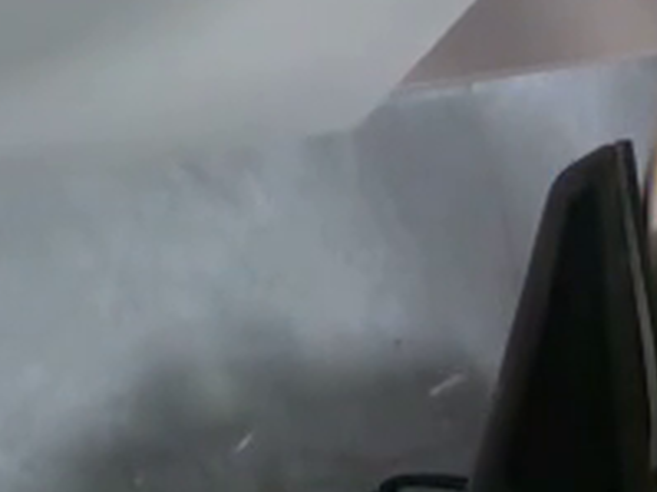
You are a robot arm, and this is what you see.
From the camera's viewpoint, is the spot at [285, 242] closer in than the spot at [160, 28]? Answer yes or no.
No
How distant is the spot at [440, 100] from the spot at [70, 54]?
About 42.2 centimetres
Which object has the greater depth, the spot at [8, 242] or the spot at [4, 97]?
The spot at [8, 242]
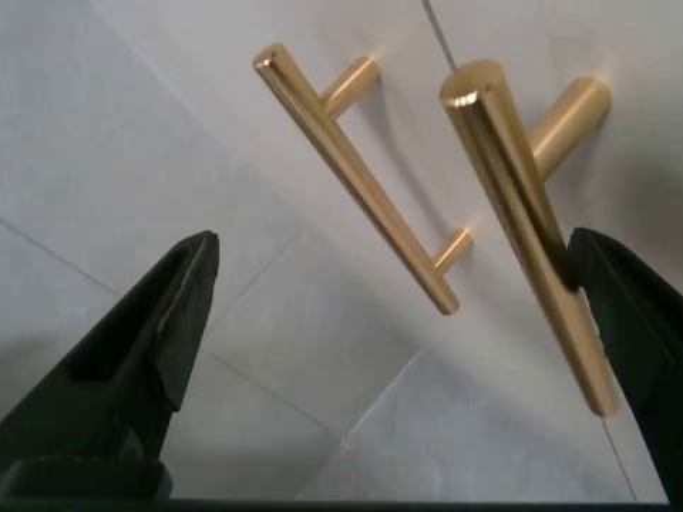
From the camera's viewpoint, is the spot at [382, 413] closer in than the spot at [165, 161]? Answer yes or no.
No
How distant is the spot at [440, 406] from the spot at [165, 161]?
About 57.6 centimetres
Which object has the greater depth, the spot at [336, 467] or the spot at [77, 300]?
The spot at [336, 467]
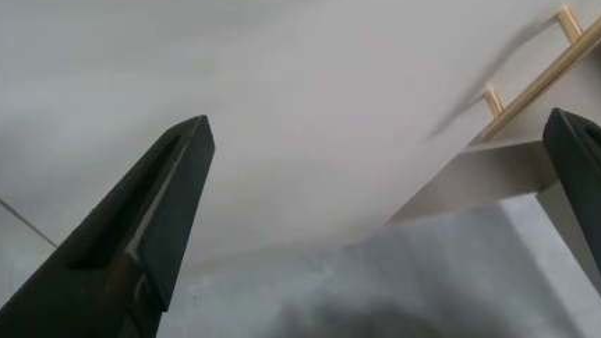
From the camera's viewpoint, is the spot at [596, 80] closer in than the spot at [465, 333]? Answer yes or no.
Yes
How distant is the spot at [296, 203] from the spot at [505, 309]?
About 63.8 centimetres
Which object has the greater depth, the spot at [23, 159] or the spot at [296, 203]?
The spot at [296, 203]
